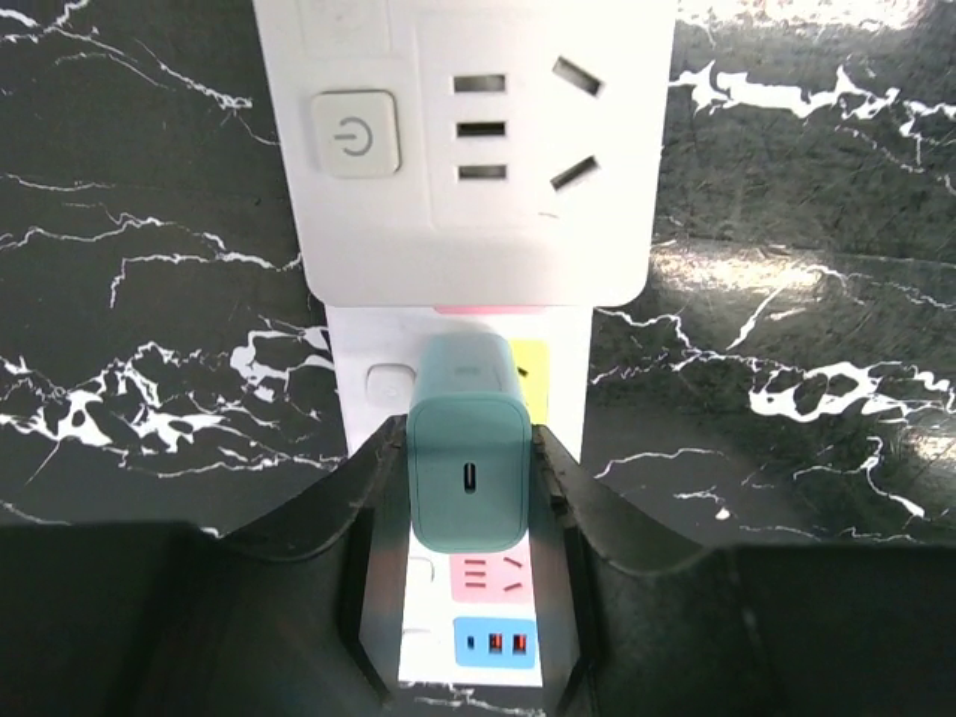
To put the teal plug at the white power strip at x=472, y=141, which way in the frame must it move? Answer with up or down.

up

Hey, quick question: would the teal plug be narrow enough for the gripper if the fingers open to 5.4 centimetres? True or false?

True.

